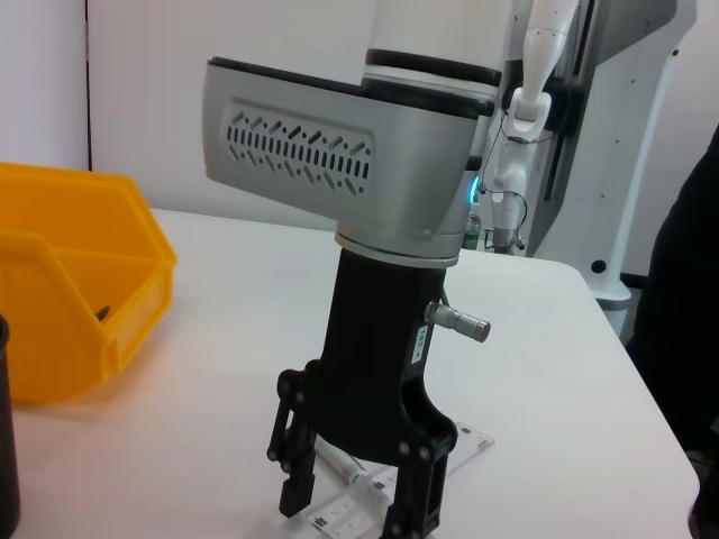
**Question:** If I drew a straight line from the surface at (92, 102) to the surface at (356, 209), how long would it be, in centimeters?
**Answer:** around 66.5 cm

**Question:** The surface at (119, 375) or the surface at (356, 209), which one's closer?
**Answer:** the surface at (356, 209)

**Question:** What's the distance from my viewpoint to the surface at (92, 102), in centimeters?
**Answer:** around 81.7 cm

**Question:** Now find how far the surface at (128, 438) is from the surface at (421, 441). (in centimeters)
**Answer:** around 21.1 cm

**Question:** What's the z-distance of the surface at (421, 441) from the camera, in centimeters?
**Answer:** around 28.4 cm

**Question:** What distance is the surface at (609, 502) from the camera at, in centimeters?
**Answer:** around 40.8 cm

**Question:** What's the spatial distance between the surface at (609, 502) and the surface at (119, 375), in centimeters?
**Answer:** around 32.6 cm

**Question:** Which one is closer to the lens, the surface at (128, 438) or the surface at (418, 484), in this image?
**Answer:** the surface at (418, 484)

